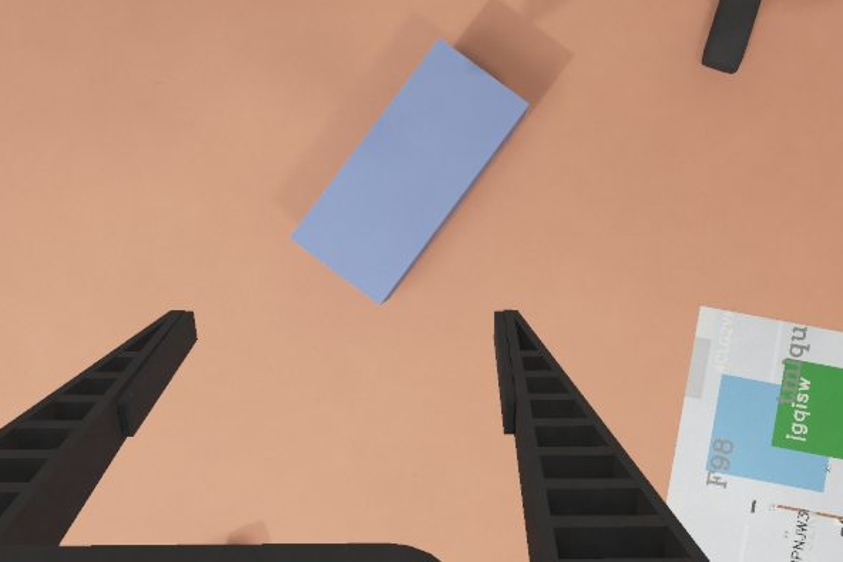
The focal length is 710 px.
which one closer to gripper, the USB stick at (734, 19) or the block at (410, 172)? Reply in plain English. Considering the USB stick at (734, 19) and the block at (410, 172), the one nearest the gripper tips turns out to be the block.
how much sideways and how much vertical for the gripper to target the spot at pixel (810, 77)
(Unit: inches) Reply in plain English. To point right at the spot at pixel (810, 77), I need to shift 7.1 inches to the right and 1.3 inches up.
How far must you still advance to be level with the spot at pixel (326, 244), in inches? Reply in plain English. The forward offset of the spot at pixel (326, 244) from the gripper's fingertips along the gripper's pointing direction is 4.0 inches.
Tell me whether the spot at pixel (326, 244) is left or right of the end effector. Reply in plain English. The side of the gripper that the spot at pixel (326, 244) is on is the left.
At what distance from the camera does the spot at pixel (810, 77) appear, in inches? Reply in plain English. The spot at pixel (810, 77) is at a depth of 12.0 inches.
